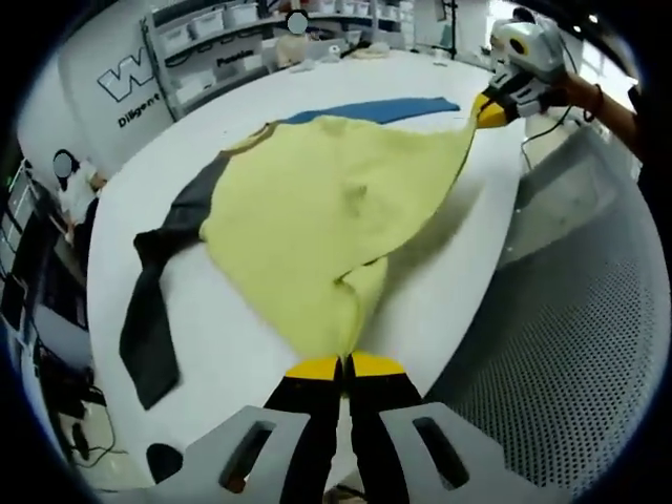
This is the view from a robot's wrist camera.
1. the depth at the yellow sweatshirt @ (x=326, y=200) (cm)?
About 25.1 centimetres.
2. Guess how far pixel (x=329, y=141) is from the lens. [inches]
Somewhere near 12.9 inches.
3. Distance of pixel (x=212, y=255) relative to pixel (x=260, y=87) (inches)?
Estimated: 32.9 inches.
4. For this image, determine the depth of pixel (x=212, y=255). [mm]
It's about 230 millimetres away.
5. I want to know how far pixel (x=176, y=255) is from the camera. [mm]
I'd say 239 millimetres.
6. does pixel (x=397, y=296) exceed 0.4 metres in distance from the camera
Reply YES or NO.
NO
